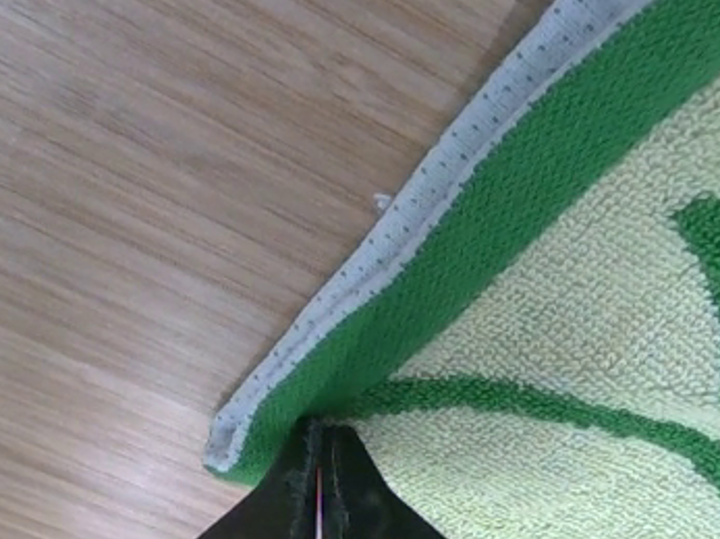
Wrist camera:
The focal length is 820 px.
Input: Camera distance of pixel (621, 193)? [centimetres]
Output: 11.5 centimetres
Input: Camera distance of pixel (19, 135)? [centimetres]
Output: 12.1 centimetres
Input: Camera distance of pixel (426, 206)? [centimetres]
Output: 11.9 centimetres
Input: Camera distance of pixel (544, 189)? [centimetres]
Output: 11.3 centimetres
Input: Camera distance of pixel (233, 519)? [centimetres]
Output: 9.6 centimetres
Input: Camera distance of pixel (434, 282)? [centimetres]
Output: 12.2 centimetres
Input: Need depth of pixel (465, 69) from the camera. [centimetres]
Output: 11.0 centimetres
